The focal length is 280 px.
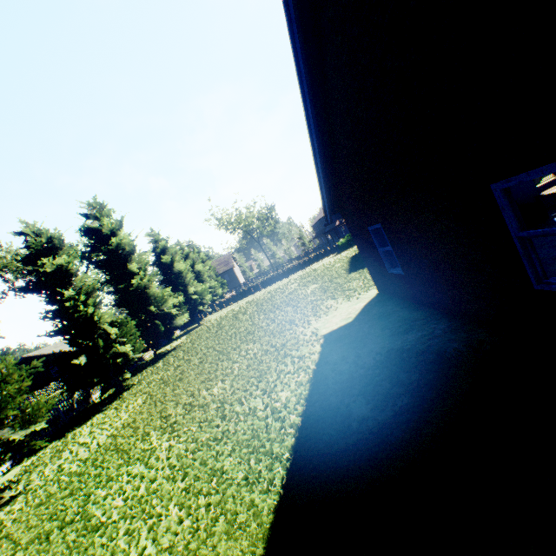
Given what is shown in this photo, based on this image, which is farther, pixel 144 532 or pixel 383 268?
pixel 383 268

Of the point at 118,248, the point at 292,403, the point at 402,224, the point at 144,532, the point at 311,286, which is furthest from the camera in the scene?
the point at 118,248

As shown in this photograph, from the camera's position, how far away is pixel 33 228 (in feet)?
49.4

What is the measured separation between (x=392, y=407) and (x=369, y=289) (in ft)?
24.9

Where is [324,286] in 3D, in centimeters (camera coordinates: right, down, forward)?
(287, 51, 1717)

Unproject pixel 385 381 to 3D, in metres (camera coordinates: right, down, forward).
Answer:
(1.95, 1.88, 5.05)

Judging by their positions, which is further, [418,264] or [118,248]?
[118,248]

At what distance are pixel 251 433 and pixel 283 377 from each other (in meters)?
2.12

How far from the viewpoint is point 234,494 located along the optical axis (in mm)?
4094

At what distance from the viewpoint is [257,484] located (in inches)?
161

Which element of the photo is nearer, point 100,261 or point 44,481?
point 44,481

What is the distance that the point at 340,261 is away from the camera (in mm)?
25812

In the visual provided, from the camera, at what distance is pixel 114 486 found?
6.11 meters

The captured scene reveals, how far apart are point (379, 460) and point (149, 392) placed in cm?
1172

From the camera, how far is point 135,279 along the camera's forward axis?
20.9m

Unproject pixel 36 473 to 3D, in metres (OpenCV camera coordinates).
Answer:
(-8.16, 6.61, 9.38)

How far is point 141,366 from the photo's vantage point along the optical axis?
21.4 meters

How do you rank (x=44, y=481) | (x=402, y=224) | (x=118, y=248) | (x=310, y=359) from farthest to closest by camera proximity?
(x=118, y=248)
(x=44, y=481)
(x=310, y=359)
(x=402, y=224)

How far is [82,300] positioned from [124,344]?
3315 mm

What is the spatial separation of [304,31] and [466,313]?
23.1 feet

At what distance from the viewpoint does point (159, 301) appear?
2206 centimetres

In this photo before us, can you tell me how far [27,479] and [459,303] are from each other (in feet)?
45.4

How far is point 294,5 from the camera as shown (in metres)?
5.58
